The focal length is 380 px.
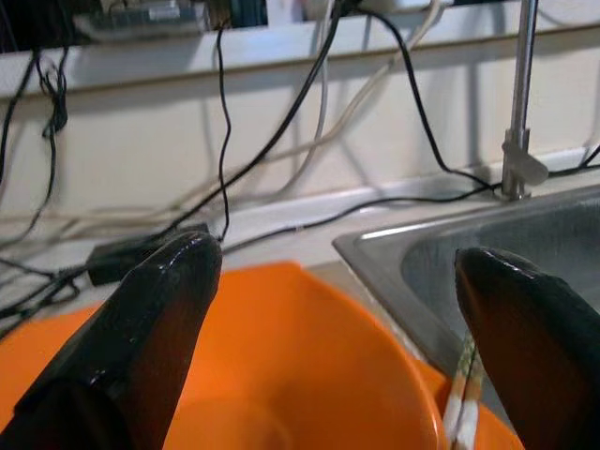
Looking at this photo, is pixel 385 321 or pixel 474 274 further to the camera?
pixel 385 321

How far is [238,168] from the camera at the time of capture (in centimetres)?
45.4

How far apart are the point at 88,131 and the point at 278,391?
0.38 meters

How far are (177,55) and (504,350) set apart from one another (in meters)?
0.42

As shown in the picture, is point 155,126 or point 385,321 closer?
point 385,321

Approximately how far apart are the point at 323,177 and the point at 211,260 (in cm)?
41.8

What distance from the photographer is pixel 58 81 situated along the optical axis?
1.227 ft

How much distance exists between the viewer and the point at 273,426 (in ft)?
0.61

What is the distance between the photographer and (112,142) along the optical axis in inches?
17.09

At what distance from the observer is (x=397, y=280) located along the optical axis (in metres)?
0.35

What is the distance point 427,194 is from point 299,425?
41.1cm

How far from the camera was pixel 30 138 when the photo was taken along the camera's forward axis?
0.42m

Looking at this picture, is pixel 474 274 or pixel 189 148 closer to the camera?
pixel 474 274

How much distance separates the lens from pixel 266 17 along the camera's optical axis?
0.46 m

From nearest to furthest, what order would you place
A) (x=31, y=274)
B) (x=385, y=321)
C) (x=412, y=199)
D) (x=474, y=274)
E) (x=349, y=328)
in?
(x=474, y=274) → (x=349, y=328) → (x=385, y=321) → (x=31, y=274) → (x=412, y=199)

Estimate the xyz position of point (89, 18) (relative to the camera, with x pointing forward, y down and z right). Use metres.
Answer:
(0.340, -0.186, -0.190)

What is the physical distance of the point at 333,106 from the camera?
1.566ft

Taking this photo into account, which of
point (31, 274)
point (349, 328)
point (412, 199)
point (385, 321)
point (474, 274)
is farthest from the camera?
point (412, 199)

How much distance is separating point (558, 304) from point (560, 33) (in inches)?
23.48

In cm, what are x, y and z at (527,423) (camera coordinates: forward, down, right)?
(7.3, 3.8, 4.4)

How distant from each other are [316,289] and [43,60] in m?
0.37

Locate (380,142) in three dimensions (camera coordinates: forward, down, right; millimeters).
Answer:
(505, -111, 105)

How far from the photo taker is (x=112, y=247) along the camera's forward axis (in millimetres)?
432
